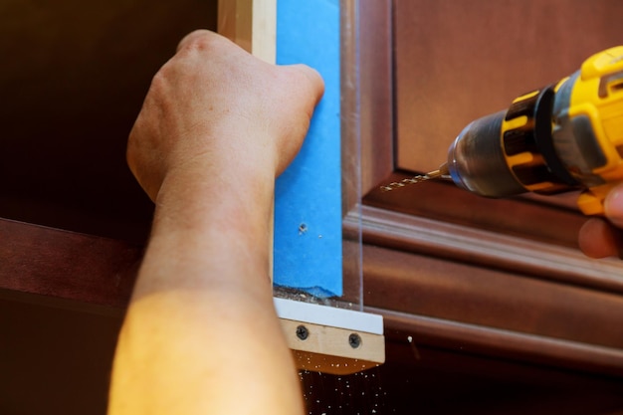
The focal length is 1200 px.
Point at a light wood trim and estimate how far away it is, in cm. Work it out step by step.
Location: (332, 348)
Edges: (286, 339), (384, 356)
Size in pixels = √((384 - 286)² + (356 - 339)²) = 99 px
True size ≈ 5.5 cm
Depth = focal length × true size / size in pixels = 1200 × 5.5 / 99 = 66.7 cm
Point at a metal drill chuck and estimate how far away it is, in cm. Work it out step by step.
Location: (482, 159)
Edges: (472, 121), (492, 196)
Size in pixels = √((492 - 472)² + (196 - 121)²) = 78 px
True size ≈ 4.3 cm
Depth = focal length × true size / size in pixels = 1200 × 4.3 / 78 = 66.2 cm
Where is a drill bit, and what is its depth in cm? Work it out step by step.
Location: (419, 178)
Edges: (381, 189), (448, 170)
Size in pixels = √((448 - 381)² + (189 - 170)²) = 70 px
True size ≈ 4.2 cm
Depth = focal length × true size / size in pixels = 1200 × 4.2 / 70 = 72.0 cm
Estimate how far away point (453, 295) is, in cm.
77.5
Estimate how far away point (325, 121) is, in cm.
73.1
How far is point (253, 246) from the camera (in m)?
0.59
